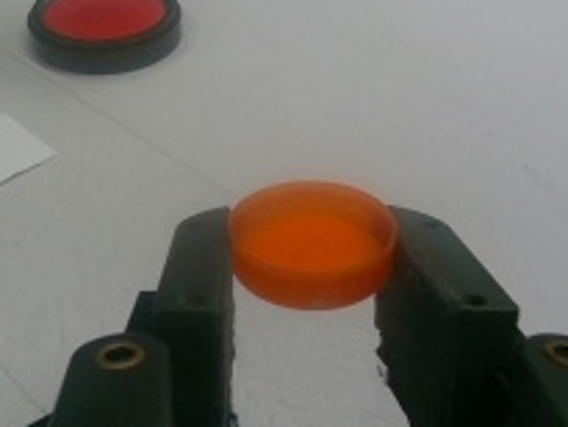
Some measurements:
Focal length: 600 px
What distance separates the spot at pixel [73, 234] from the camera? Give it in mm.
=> 193
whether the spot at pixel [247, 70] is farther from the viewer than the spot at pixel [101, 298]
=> yes
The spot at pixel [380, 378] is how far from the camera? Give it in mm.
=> 164
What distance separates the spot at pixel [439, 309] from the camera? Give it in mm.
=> 76
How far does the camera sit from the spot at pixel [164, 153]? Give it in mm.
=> 224
